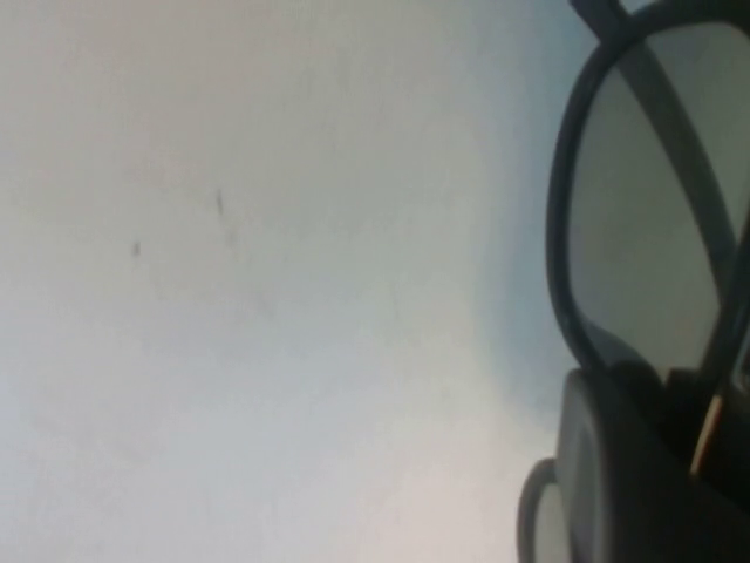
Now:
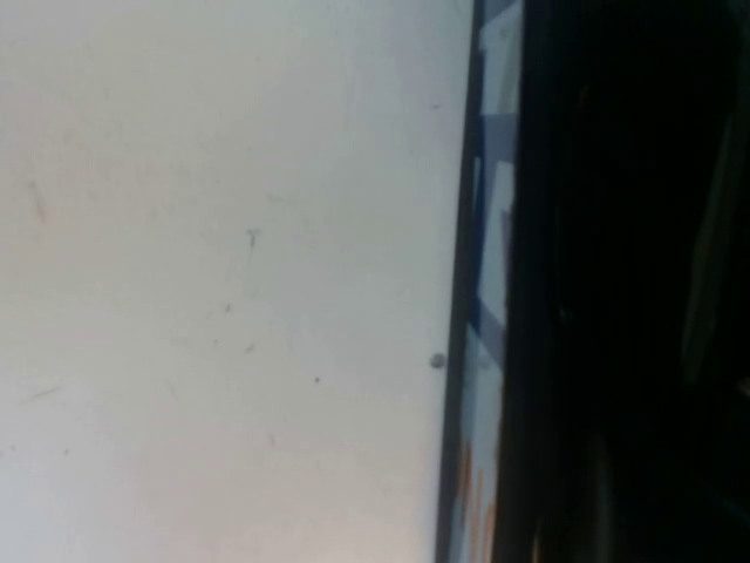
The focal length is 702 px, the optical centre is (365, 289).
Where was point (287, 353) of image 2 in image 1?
out of view
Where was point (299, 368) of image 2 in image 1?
out of view
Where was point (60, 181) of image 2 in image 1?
out of view
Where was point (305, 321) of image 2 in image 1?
out of view
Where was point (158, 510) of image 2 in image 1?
out of view
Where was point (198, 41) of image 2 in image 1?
out of view
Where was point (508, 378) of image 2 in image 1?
moved
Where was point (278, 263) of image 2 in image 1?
out of view
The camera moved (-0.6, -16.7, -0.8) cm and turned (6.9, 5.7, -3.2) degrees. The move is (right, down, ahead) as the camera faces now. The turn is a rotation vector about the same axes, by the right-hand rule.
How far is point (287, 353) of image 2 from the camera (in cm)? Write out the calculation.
In image 1: out of view, so can't triangulate
Depth by eye ≈ 14.9 cm
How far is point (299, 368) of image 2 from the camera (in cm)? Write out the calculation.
In image 1: out of view, so can't triangulate
Depth by eye ≈ 15.0 cm
